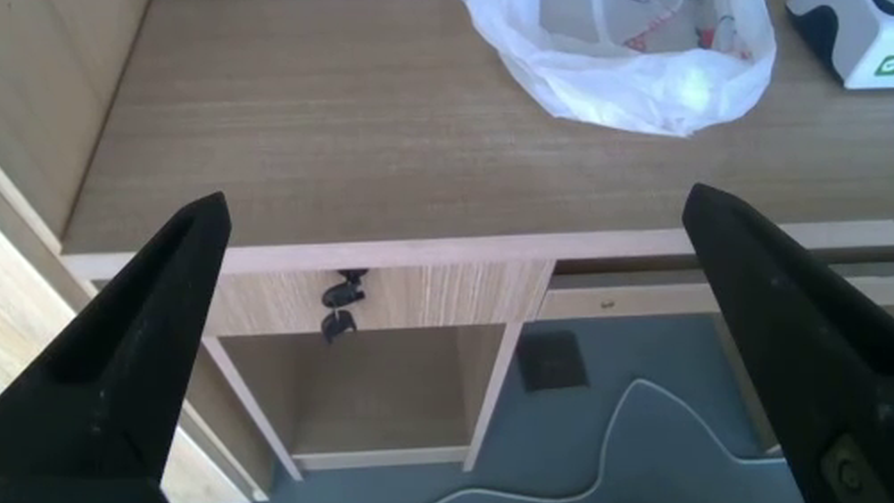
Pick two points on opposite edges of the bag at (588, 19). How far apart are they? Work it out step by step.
True size ~ 21.9 cm
Edges: (471, 19), (769, 19)
Apparent size = 769 - 471 = 298 px
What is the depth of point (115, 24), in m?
0.440
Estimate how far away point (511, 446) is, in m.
0.985
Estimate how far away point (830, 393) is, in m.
0.081
